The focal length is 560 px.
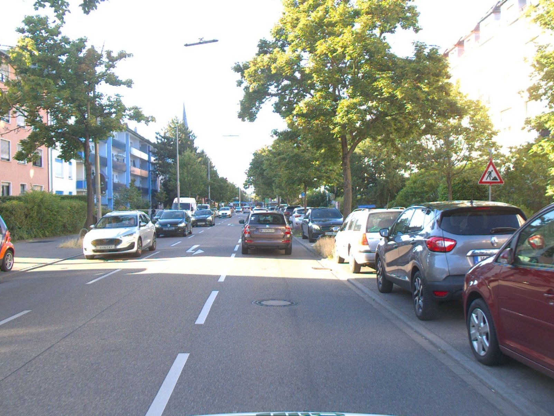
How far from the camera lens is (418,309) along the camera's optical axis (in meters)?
8.13

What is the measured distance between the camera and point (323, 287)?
11086mm

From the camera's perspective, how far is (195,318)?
26.0 ft

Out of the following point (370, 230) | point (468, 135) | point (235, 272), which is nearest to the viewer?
point (370, 230)

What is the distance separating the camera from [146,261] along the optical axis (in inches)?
674

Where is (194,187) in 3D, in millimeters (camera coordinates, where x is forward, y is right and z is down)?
(61532, -9142, -2173)

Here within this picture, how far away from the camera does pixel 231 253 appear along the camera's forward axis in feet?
63.6

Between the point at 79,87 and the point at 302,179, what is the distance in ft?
43.2

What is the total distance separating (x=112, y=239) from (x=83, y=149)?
9.38 m

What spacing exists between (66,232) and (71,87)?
11.0 metres

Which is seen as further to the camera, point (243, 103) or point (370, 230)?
point (243, 103)

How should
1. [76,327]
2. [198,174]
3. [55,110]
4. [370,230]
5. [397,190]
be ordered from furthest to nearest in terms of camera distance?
[198,174]
[397,190]
[55,110]
[370,230]
[76,327]

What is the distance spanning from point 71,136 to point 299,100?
1124 cm

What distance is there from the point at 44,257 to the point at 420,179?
23.2m

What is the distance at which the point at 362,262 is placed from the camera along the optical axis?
12.8m

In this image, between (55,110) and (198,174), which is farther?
(198,174)

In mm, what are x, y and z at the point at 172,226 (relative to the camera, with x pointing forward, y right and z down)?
(31131, -5832, 974)

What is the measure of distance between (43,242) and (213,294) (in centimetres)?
2046

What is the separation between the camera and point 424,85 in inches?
673

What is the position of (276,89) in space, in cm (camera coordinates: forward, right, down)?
(1946, -1, -394)

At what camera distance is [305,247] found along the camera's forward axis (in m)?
22.9

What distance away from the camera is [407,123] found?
21.3 metres

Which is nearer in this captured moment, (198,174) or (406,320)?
(406,320)
